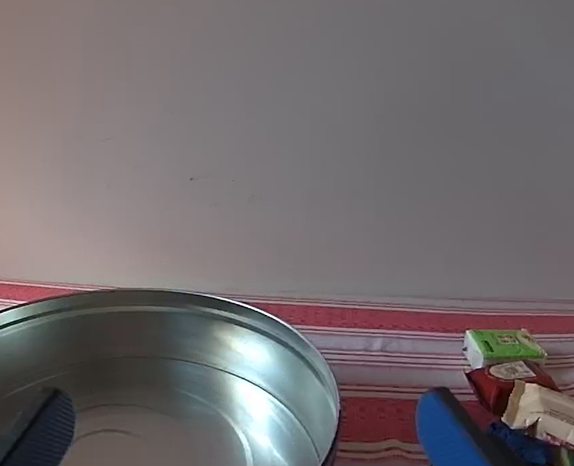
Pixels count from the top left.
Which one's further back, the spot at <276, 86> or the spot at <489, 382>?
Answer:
That would be the spot at <276, 86>.
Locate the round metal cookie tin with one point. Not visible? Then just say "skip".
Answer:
<310, 351>
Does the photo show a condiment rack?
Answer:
no
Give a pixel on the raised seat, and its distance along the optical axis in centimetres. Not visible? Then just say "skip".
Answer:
skip
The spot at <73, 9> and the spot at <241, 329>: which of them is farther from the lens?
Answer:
Farther: the spot at <73, 9>
